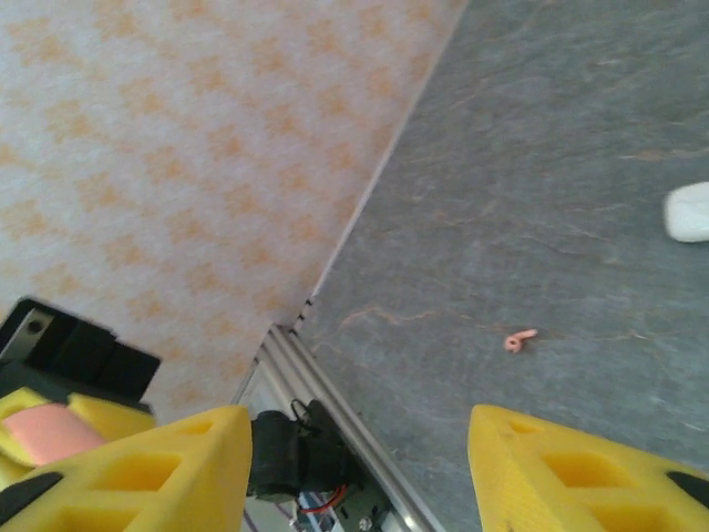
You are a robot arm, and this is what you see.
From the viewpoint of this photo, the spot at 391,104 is 77 centimeters away.
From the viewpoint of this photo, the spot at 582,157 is 44 centimeters away.
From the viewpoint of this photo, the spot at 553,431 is 8 centimeters away.
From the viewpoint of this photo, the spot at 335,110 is 72 centimeters away.
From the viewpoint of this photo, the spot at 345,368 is 61 centimeters away.
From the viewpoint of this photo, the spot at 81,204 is 59 centimeters away.
